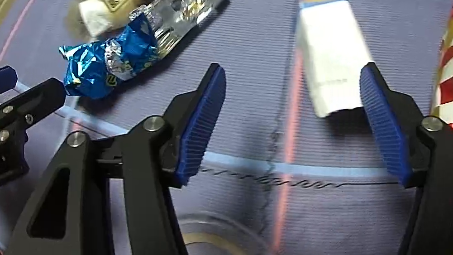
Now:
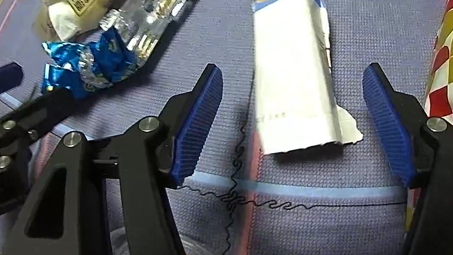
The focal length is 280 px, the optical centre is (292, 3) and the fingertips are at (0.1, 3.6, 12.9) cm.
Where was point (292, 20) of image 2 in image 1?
[337, 22]
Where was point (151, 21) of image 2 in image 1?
[177, 20]
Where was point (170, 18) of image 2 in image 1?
[194, 23]
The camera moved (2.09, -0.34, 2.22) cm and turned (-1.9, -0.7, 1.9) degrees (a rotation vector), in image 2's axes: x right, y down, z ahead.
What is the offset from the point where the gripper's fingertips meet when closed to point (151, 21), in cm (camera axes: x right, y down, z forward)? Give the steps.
Same point in image 1: (177, 20)
Lens distortion: too large to triangulate
Estimated depth: about 16.1 cm
Right of the camera: about -8.9 cm
Down from the camera: about 1.1 cm
Offset = (right, down, depth) - fingertips = (-8.9, 1.1, 16.1) - (0.1, 3.6, 12.9) = (-9.0, -2.5, 3.2) cm
Would the fingertips close on that exact spot? no
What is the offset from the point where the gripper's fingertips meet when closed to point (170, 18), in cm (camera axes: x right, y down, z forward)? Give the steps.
Same point in image 1: (194, 23)
Lens distortion: too large to triangulate
Estimated depth: about 16.5 cm
Right of the camera: about -7.7 cm
Down from the camera: about 1.0 cm
Offset = (right, down, depth) - fingertips = (-7.7, 1.0, 16.5) - (0.1, 3.6, 12.9) = (-7.8, -2.6, 3.6) cm
Would the fingertips close on that exact spot? no
